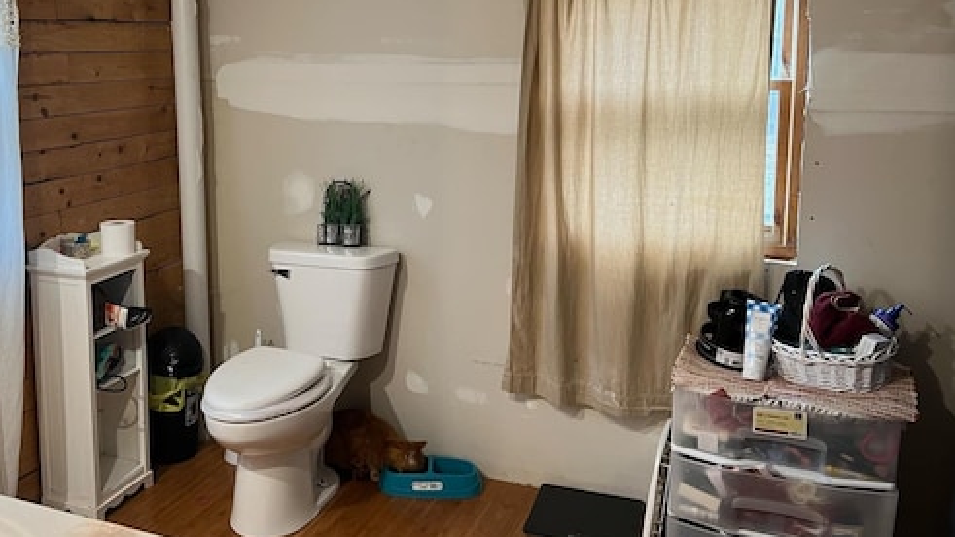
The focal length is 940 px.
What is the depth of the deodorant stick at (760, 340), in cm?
257.0
